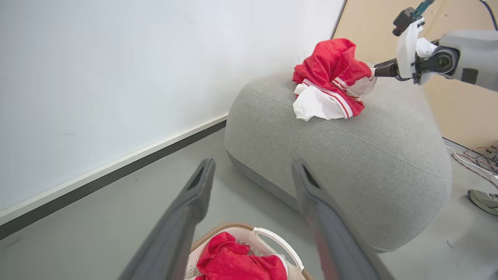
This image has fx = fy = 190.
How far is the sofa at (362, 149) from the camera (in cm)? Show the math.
Physical size ≈ 51.2 cm
Edge pixels: (242, 89), (450, 193)
Apparent size = √((450 - 242)² + (193 - 89)²) = 233 px
Distance from the camera = focal length × physical size / apparent size = 190 × 51.2 / 233 = 41.8 cm
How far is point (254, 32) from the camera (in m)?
0.75
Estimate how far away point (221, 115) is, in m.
0.85
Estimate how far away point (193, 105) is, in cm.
68.5
